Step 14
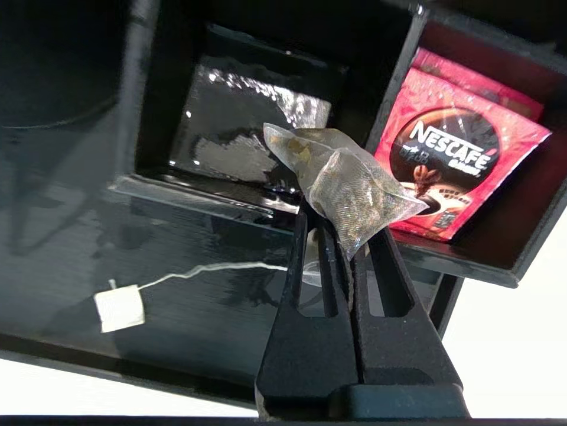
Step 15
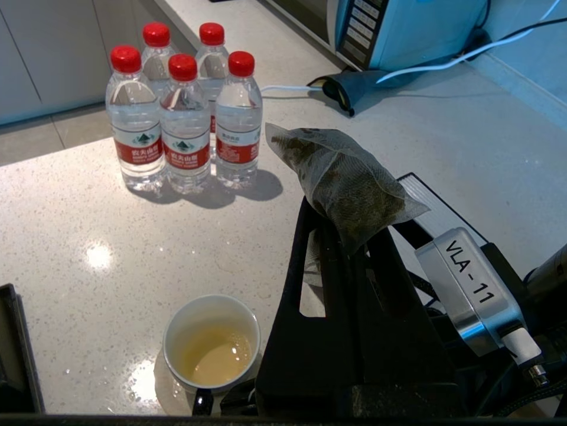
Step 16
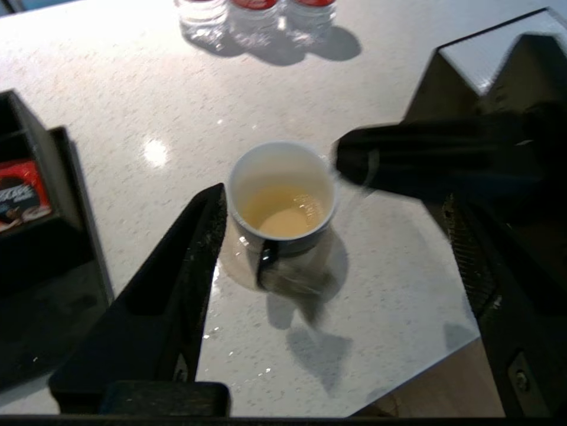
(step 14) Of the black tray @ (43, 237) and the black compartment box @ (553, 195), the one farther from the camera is the black tray.
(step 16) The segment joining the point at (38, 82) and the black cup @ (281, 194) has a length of 32.3 cm.
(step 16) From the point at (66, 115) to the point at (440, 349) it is 46.5 cm.
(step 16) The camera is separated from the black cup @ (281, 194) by 37.1 cm.
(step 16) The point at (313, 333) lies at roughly 35.6 cm from the camera.
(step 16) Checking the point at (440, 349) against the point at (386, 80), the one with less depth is the point at (440, 349).
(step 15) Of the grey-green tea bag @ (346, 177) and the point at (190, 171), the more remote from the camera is the point at (190, 171).
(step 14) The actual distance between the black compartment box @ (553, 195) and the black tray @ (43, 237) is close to 22.4 cm.
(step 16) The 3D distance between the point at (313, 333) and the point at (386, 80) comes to 32.7 cm.
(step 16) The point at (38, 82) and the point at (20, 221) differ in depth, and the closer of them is the point at (20, 221).
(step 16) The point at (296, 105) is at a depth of 46.5 cm.
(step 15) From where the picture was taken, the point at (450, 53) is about 87.9 cm away.
